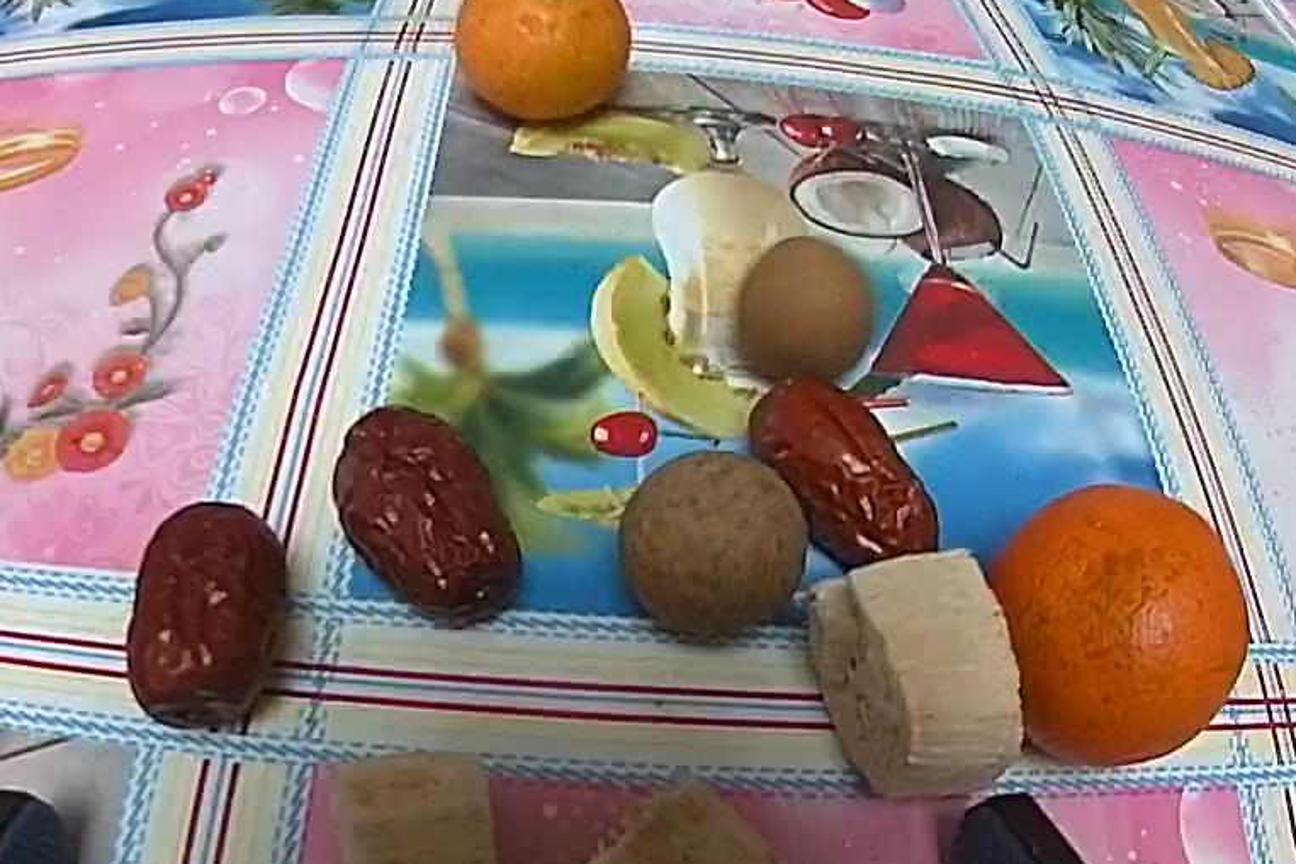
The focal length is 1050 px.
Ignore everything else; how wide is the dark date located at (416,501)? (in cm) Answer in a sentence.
For the dark date located at (416,501), the width is 1.8 centimetres.

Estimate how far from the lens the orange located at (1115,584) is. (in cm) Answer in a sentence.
From the lens, the orange located at (1115,584) is about 10.0 centimetres away.

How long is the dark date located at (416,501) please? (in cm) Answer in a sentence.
A ruler laid along the dark date located at (416,501) would read about 3.0 centimetres.

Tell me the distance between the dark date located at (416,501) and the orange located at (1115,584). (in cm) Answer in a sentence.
In the real scene, the dark date located at (416,501) and the orange located at (1115,584) are separated by 8.1 centimetres, point to point.

